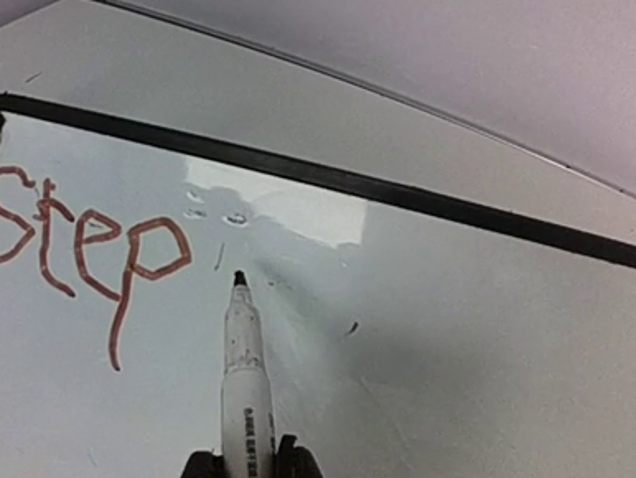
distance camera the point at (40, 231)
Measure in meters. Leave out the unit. 0.155
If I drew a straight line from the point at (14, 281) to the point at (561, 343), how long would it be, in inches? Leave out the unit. 6.4
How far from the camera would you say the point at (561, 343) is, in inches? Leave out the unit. 5.7
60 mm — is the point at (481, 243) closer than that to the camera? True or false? False.
